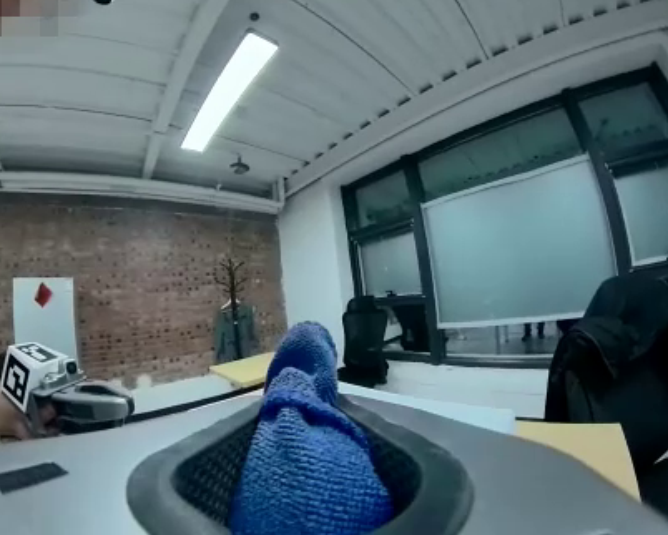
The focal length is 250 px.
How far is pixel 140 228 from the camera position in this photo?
7.677 ft

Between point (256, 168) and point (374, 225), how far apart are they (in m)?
1.658

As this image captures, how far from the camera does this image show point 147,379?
2.176m

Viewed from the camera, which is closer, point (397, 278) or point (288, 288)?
point (397, 278)

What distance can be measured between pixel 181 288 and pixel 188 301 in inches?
6.97

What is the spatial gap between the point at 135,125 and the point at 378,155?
7.908ft

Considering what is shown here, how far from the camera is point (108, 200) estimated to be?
2097 millimetres

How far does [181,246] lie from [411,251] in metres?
2.625

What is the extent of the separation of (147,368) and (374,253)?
114.61 inches

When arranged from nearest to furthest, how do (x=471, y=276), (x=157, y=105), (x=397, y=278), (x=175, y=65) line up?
(x=175, y=65) → (x=157, y=105) → (x=471, y=276) → (x=397, y=278)

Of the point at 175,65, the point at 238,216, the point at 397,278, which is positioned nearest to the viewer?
the point at 175,65

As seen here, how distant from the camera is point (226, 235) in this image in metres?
3.103

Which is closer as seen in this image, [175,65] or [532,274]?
[175,65]

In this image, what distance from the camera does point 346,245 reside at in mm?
3041

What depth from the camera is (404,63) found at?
65.71 inches

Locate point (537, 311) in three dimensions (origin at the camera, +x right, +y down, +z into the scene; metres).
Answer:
(1.723, 0.362, 1.837)

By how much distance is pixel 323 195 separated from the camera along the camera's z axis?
3.048 m

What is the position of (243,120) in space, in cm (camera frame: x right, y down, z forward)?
(-82.2, -139.1, 206.8)

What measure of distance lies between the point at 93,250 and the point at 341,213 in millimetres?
2866

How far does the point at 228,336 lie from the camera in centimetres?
278.7

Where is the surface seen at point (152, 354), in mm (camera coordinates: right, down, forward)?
(-1982, 973, 2264)

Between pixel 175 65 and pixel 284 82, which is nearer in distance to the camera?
pixel 175 65

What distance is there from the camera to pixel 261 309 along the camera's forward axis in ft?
10.841
